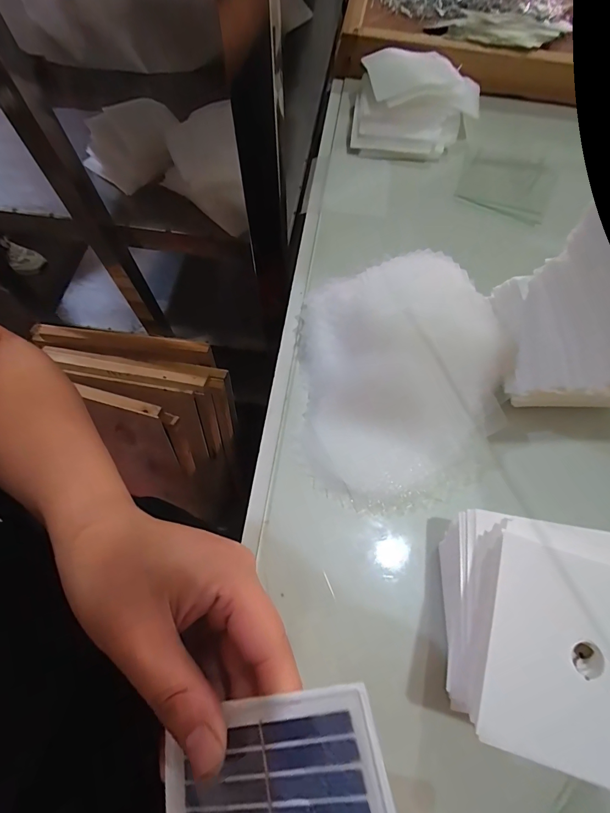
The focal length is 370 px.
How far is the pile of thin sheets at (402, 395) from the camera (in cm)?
28.7
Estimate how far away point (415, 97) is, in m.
0.388
